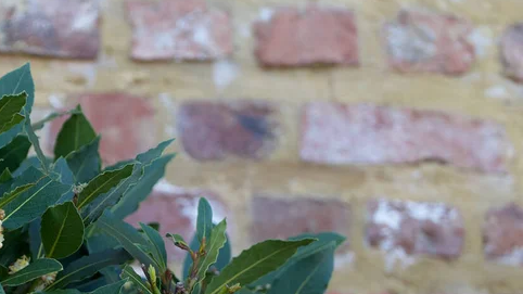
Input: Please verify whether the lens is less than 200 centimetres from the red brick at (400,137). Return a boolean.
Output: true
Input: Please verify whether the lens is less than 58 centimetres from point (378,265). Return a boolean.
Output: false
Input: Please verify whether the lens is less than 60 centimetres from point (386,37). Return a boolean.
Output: false
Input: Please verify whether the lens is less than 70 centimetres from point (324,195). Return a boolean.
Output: false
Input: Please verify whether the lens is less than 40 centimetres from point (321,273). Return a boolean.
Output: false
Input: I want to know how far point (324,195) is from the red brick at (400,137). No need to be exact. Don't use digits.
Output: ten centimetres
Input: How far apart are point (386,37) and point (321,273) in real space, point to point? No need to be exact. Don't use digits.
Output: fifty-one centimetres
